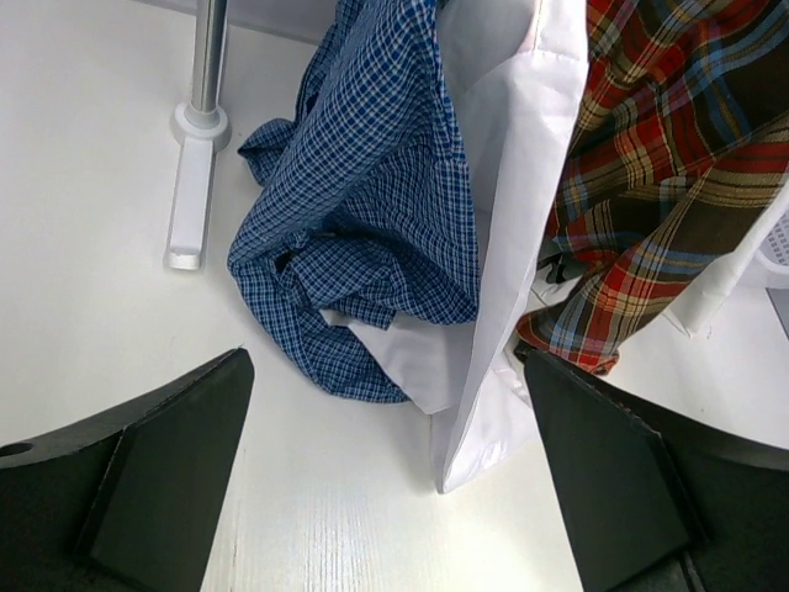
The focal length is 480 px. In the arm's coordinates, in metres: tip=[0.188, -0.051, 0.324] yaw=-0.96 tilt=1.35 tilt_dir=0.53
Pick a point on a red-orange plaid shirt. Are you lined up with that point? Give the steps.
Red-orange plaid shirt: at (678, 159)
Where the gripper would land if it went straight down: (271, 478)
Error right in the picture ≈ 0.240 m
Error up in the picture ≈ 0.204 m
Picture right, in the arm's axes = (cos(yaw), sin(yaw)) = (cos(-0.96), sin(-0.96)) = (0.574, -0.819)
Picture up, in the arm's axes = (-sin(yaw), cos(yaw)) = (0.819, 0.574)
Move = error right × picture right + error up × picture up = 0.240 × (0.574, -0.819) + 0.204 × (0.819, 0.574) = (0.305, -0.079) m
Goal = tip + move = (0.188, -0.051) + (0.305, -0.079) = (0.493, -0.130) m
Length of the move = √(0.305² + (-0.079)²) = 0.315 m
Lined up (within 0.02 m)? 0.315 ≥ 0.02, so no
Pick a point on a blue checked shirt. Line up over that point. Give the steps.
Blue checked shirt: at (358, 228)
Where the gripper would land if it went straight down: (271, 478)
Error right in the picture ≈ 0.042 m
Error up in the picture ≈ 0.208 m
Picture right, in the arm's axes = (cos(yaw), sin(yaw)) = (cos(-0.96), sin(-0.96)) = (0.574, -0.819)
Picture up, in the arm's axes = (-sin(yaw), cos(yaw)) = (0.819, 0.574)
Move = error right × picture right + error up × picture up = 0.042 × (0.574, -0.819) + 0.208 × (0.819, 0.574) = (0.194, 0.085) m
Goal = tip + move = (0.188, -0.051) + (0.194, 0.085) = (0.382, 0.034) m
Length of the move = √(0.194² + 0.085²) = 0.212 m
Lined up before moving (within 0.02 m)? 0.212 ≥ 0.02, so no
